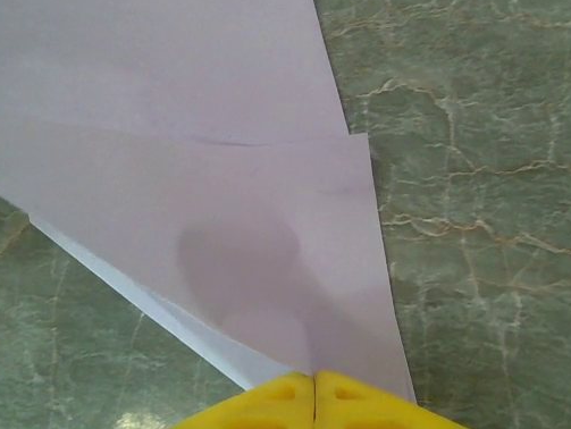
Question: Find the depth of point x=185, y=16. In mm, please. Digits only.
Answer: 141

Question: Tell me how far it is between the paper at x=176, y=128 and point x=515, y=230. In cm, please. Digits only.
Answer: 9.5

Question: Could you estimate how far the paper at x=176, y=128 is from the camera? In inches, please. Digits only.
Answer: 5.2

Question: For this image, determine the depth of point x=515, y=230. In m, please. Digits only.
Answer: 0.100

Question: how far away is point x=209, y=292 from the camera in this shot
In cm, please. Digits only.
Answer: 11.5

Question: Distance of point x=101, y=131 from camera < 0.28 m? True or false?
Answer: True

